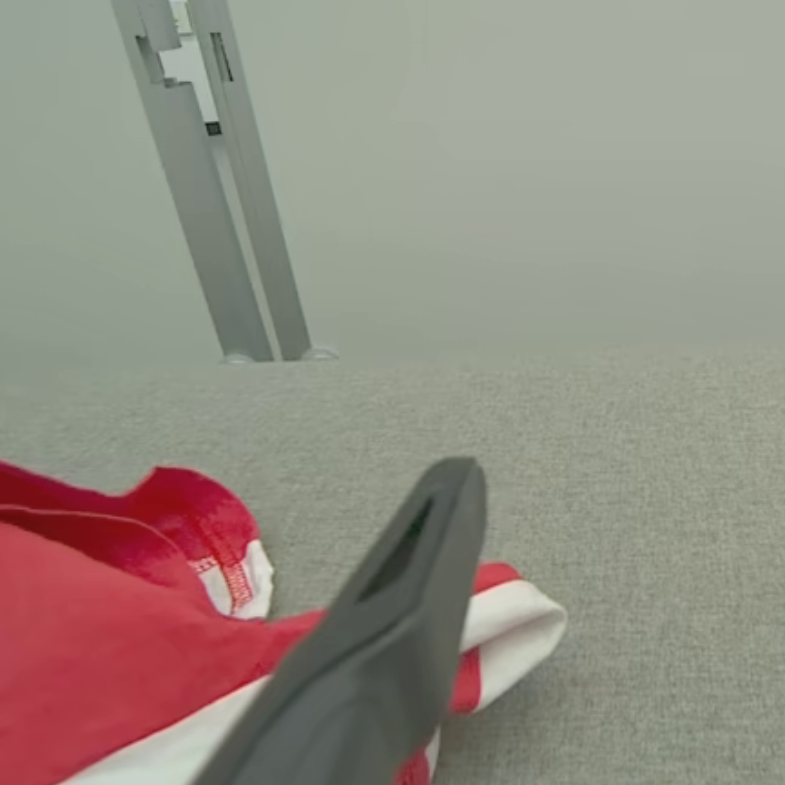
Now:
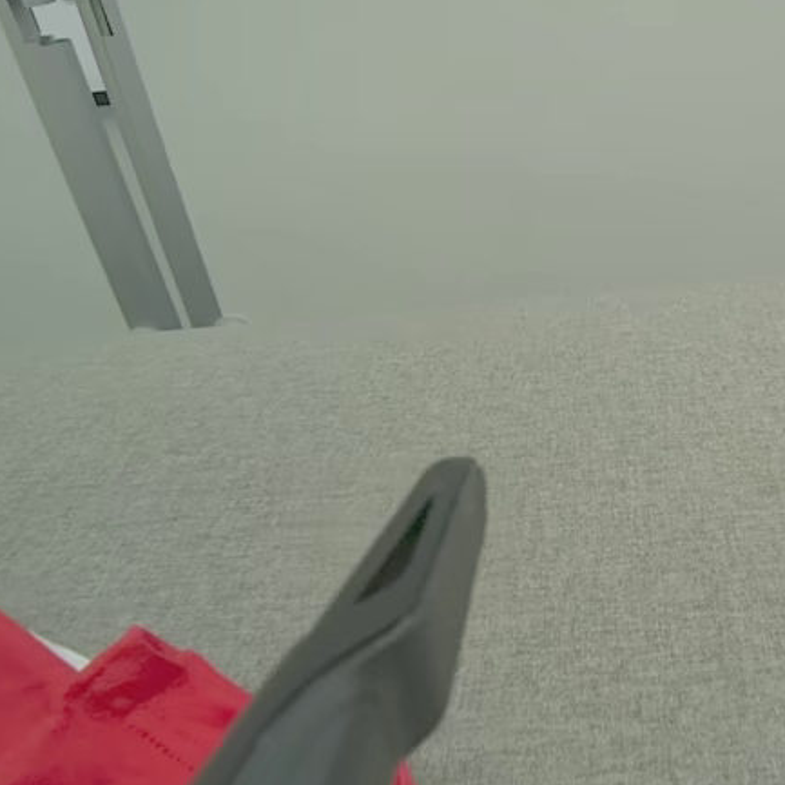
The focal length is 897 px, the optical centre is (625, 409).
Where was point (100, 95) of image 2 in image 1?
[213, 125]
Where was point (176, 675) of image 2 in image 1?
hidden
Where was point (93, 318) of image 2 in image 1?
[190, 343]
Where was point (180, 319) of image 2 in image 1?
[273, 355]
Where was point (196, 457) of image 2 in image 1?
[309, 486]
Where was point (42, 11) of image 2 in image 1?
[168, 56]
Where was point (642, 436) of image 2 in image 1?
[731, 490]
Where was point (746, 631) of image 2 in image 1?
out of view
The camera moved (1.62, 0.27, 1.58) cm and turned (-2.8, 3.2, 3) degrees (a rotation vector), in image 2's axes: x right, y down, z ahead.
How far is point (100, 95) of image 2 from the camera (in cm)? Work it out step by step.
Match in image 1: (213, 125)
Lens distortion: too large to triangulate
Depth ~ 66.4 cm
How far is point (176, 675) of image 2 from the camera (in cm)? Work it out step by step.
Match in image 1: hidden, so can't triangulate
Depth ~ 21.5 cm
